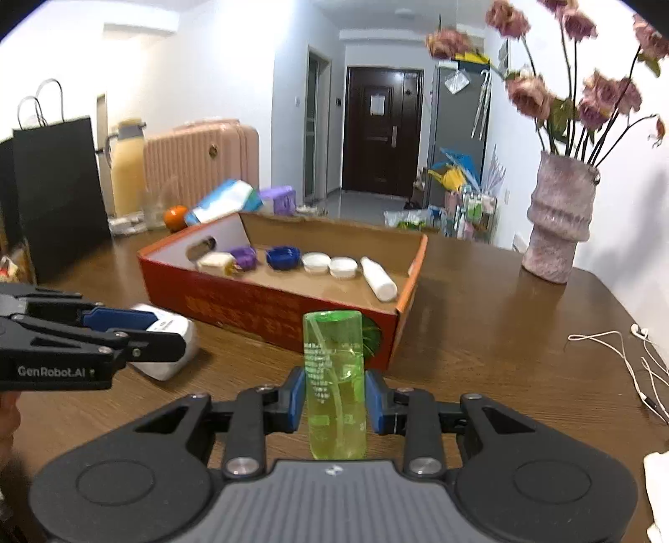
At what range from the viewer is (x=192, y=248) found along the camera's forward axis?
0.423 meters

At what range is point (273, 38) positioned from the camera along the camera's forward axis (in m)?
2.067

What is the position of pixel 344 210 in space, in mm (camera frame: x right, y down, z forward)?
(109, -1145, 3822)

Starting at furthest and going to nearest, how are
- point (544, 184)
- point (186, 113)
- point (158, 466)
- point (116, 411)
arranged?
point (186, 113), point (544, 184), point (116, 411), point (158, 466)

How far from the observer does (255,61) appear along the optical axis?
2219 millimetres

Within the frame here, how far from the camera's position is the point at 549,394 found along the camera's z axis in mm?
255

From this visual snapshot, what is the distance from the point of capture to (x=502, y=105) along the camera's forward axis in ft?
5.754

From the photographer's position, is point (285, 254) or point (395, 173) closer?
point (285, 254)

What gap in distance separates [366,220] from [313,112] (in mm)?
1650

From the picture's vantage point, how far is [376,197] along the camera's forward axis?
4.663m

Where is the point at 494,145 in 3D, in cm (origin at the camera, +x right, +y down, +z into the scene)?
(128.3, -126.5, 205.6)

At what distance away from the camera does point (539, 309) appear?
1.321 ft

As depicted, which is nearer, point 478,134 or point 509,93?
point 509,93

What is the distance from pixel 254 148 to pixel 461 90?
264.6 cm

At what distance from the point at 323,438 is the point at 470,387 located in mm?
193

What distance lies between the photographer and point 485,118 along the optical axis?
7.595 ft

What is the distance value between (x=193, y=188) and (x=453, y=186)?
2335mm

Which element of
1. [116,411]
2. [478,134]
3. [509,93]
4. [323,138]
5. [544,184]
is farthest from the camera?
[323,138]

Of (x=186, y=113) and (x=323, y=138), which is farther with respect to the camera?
(x=323, y=138)

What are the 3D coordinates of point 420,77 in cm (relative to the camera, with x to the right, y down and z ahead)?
(124.0, -332.0, 359.8)

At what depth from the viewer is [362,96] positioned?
13.176ft

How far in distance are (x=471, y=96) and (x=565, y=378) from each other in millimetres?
3011

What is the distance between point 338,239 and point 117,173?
728 millimetres
